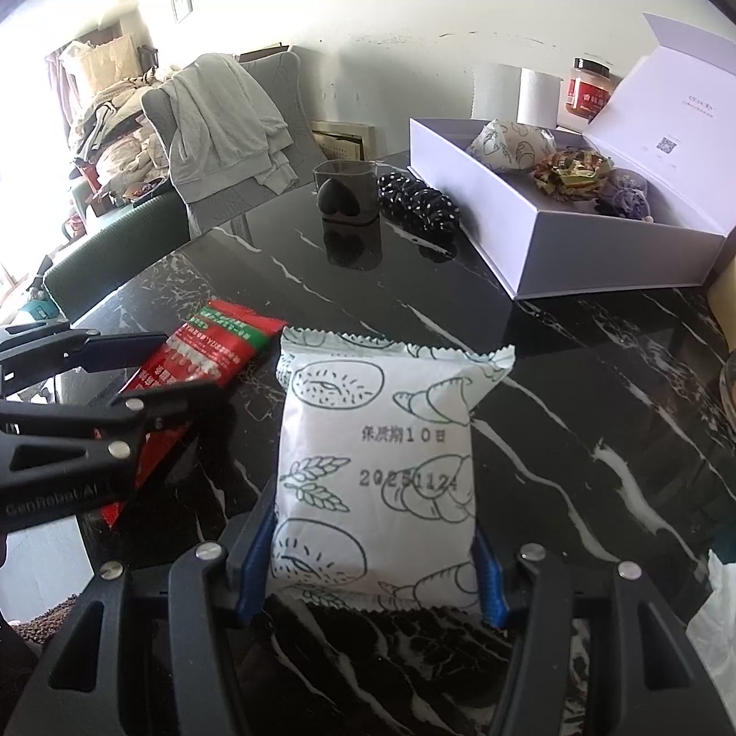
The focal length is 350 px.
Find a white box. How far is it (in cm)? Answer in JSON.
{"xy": [561, 246], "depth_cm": 15.7}
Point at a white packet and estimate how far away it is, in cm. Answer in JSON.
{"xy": [375, 481], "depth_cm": 8.3}
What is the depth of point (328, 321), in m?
0.186
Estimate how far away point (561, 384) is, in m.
0.153
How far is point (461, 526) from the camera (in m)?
0.079
